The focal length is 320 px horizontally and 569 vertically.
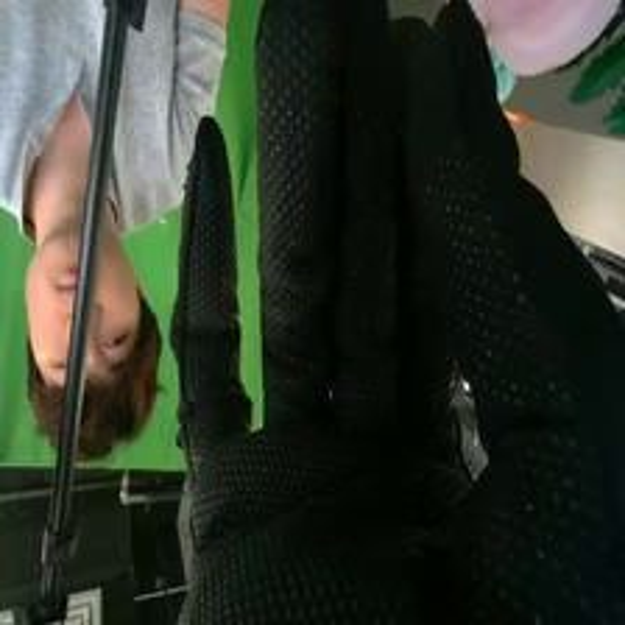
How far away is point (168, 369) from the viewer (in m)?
1.37

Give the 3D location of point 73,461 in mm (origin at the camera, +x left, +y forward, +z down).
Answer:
(320, 413, 113)

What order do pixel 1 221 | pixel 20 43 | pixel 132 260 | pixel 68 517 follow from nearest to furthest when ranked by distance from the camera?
pixel 68 517
pixel 20 43
pixel 1 221
pixel 132 260

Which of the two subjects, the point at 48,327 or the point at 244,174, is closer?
the point at 48,327

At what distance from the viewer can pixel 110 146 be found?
34.1 centimetres

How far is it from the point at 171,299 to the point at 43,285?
72.0 cm

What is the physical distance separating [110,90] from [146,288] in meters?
0.99

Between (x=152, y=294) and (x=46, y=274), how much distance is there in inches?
27.40

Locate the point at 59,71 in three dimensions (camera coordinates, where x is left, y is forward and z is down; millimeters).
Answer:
(462, 565, -243)

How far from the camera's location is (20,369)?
1.06 m

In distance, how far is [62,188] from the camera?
0.58 m

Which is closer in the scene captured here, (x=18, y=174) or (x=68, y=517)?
(x=68, y=517)

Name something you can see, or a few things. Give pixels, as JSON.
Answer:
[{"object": "pale pink bloom", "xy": [551, 29]}]

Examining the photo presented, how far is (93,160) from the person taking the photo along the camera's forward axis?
0.34 m

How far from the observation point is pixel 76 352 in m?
0.37

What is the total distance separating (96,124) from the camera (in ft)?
1.09

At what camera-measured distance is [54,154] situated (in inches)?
22.87

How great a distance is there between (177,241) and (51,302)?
683 millimetres
